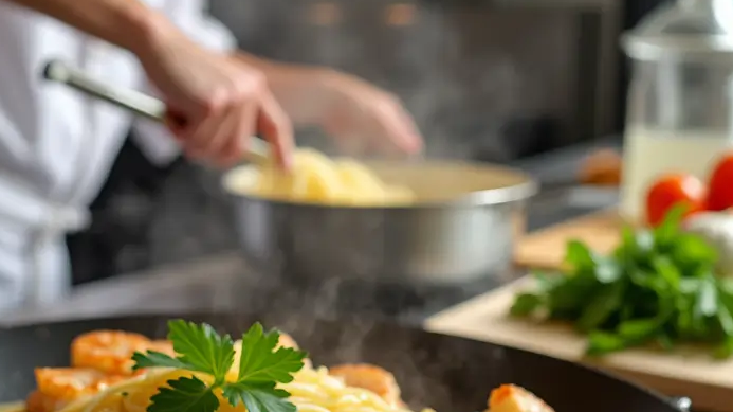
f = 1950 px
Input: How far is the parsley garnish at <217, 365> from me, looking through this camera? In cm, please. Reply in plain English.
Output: It's about 63.6 centimeters away.
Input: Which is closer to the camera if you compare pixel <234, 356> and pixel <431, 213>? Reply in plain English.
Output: It's pixel <234, 356>.
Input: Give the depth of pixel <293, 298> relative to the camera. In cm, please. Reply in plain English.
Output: It's roughly 93.6 centimeters from the lens.
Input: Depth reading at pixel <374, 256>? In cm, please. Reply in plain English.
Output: Looks like 89.2 centimeters.
